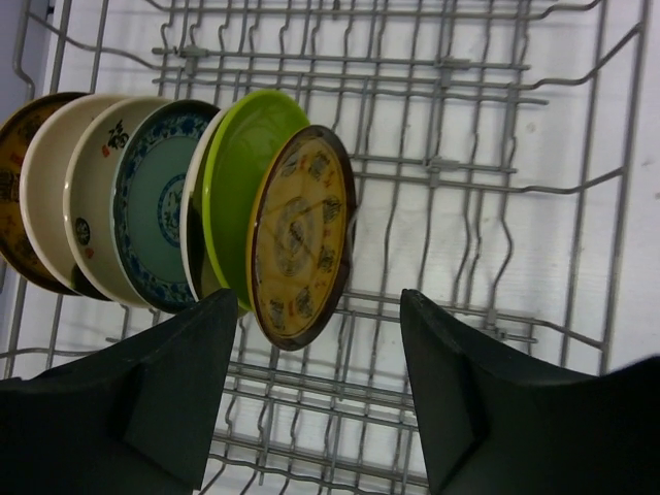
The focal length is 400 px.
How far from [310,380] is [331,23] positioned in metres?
0.304

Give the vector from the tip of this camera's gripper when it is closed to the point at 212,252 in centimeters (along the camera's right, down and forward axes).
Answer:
(-5.9, -1.7, 6.8)

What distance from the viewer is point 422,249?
32.9 centimetres

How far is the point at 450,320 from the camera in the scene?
108mm

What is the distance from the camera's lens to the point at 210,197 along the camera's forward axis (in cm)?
21.3

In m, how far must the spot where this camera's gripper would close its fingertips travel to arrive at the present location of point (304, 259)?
0.142

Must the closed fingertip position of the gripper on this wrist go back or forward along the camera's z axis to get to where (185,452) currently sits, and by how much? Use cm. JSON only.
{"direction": "back", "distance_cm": 5.1}

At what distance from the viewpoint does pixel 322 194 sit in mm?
301

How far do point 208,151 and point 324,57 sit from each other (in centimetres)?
18.2

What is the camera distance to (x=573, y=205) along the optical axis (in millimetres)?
313

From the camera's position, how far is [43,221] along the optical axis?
235mm

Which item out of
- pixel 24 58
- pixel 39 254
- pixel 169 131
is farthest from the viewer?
pixel 24 58

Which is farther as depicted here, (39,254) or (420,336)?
(39,254)

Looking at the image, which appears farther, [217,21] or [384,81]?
[217,21]

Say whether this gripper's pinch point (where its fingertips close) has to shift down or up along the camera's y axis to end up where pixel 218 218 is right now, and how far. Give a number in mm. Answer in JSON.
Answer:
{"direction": "up", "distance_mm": 35}

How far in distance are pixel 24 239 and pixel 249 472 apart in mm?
251

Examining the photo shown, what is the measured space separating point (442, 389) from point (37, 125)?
0.299 meters

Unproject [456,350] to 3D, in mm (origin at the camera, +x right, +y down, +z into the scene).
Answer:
(27, 21, 87)

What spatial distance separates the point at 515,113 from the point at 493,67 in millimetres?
42

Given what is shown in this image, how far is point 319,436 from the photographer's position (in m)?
0.336

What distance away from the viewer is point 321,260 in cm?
31.4

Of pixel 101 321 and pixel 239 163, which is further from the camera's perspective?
pixel 101 321

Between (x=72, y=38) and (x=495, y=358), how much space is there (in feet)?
1.581

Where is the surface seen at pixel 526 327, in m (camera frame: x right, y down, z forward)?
(0.152, 0.059, 0.314)

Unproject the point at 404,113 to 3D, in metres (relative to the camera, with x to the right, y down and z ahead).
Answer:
(0.060, -0.115, 0.333)

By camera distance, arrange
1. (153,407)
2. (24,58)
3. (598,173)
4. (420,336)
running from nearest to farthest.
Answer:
(153,407), (420,336), (598,173), (24,58)

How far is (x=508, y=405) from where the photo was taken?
58 millimetres
